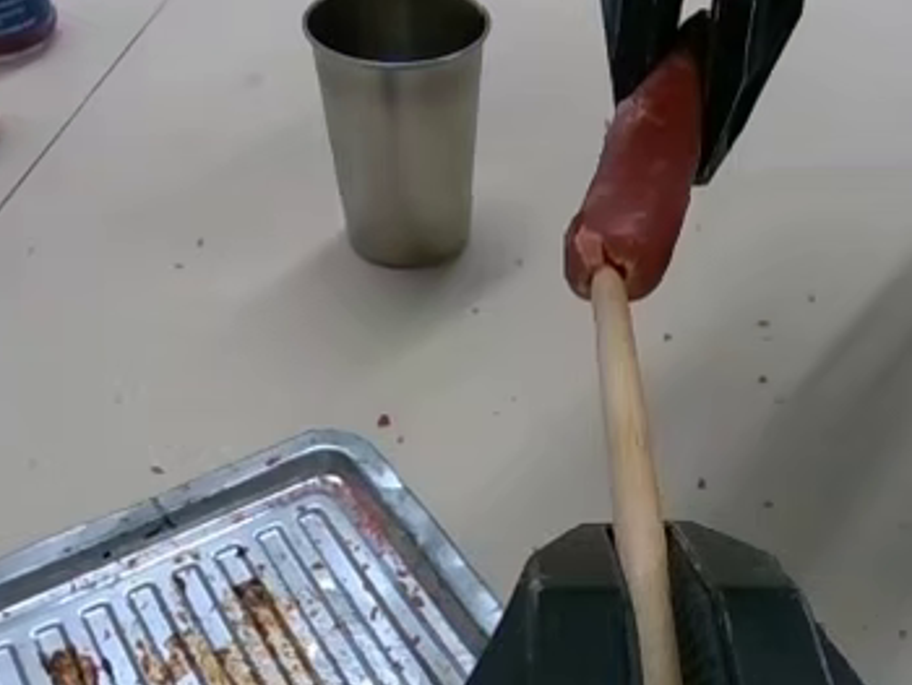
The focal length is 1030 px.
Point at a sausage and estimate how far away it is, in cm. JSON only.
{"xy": [626, 227], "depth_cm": 13.7}
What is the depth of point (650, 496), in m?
0.097
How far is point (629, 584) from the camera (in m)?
0.087
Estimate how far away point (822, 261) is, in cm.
40.1
